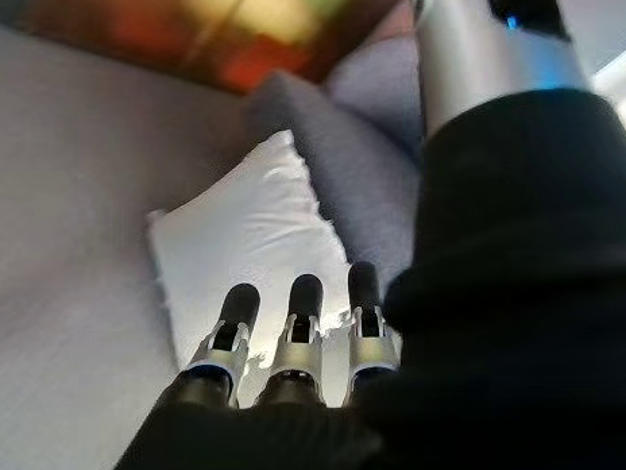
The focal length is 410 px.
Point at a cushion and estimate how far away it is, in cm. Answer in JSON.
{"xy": [254, 230], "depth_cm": 70.9}
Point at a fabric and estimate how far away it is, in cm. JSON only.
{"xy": [366, 180], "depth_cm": 89.8}
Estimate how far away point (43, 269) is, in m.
0.688
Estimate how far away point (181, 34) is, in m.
1.243
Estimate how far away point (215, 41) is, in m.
1.322
